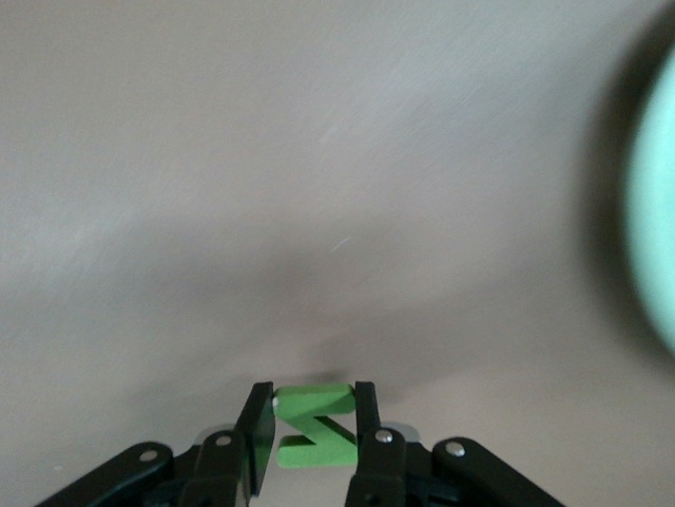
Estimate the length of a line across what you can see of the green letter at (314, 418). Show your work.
Physical span ≈ 3.0 cm
Endpoints: (313, 384), (317, 466)
Span in the image = √((317 - 313)² + (466 - 384)²) = 82 px
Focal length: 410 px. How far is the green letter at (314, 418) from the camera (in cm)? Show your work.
Distance from the camera = focal length · physical span / span in the image = 410 · 3.0 / 82 = 15.0 cm
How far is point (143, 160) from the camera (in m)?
0.165
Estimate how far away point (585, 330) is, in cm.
18.1
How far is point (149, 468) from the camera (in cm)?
10.3
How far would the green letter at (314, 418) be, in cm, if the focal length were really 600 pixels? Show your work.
Distance from the camera = focal length · physical span / span in the image = 600 · 3.0 / 82 = 22.0 cm
